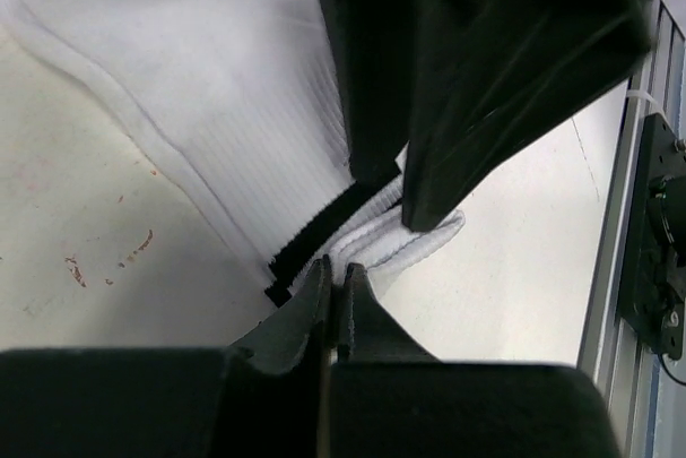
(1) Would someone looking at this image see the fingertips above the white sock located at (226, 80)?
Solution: no
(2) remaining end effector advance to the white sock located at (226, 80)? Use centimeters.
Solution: 5.3 cm
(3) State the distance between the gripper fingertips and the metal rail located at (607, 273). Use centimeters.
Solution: 21.5 cm
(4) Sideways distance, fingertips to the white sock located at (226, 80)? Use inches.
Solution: left 1.6 in
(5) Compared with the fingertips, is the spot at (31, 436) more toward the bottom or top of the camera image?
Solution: bottom
